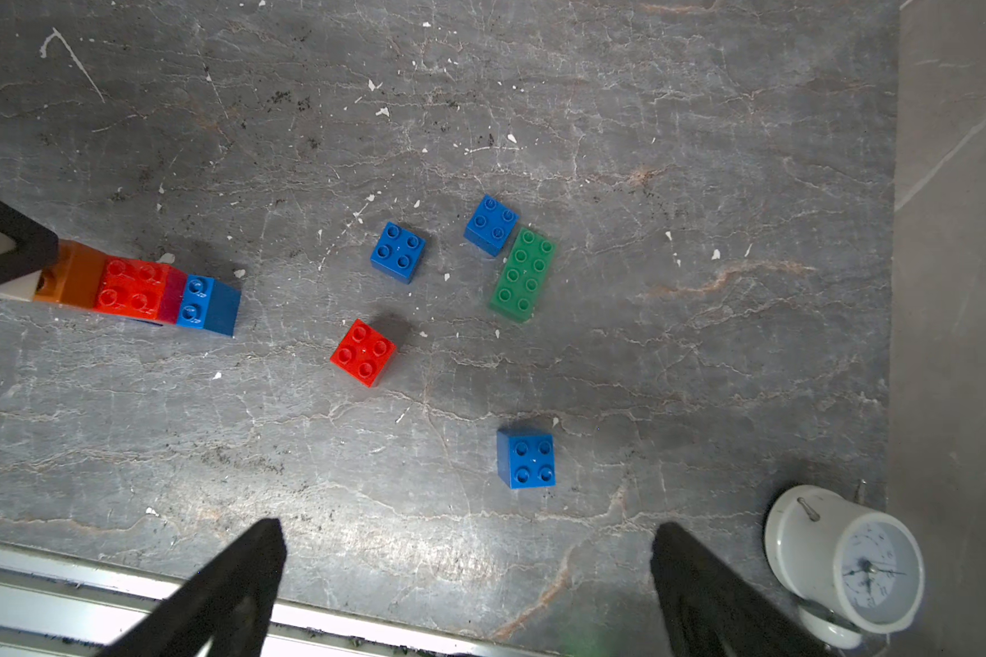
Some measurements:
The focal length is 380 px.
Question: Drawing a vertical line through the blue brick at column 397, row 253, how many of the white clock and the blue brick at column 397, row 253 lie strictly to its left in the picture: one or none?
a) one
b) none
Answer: b

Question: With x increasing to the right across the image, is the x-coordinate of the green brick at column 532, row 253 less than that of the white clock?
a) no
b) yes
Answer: b

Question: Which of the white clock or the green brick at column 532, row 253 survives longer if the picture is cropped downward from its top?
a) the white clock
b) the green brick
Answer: a

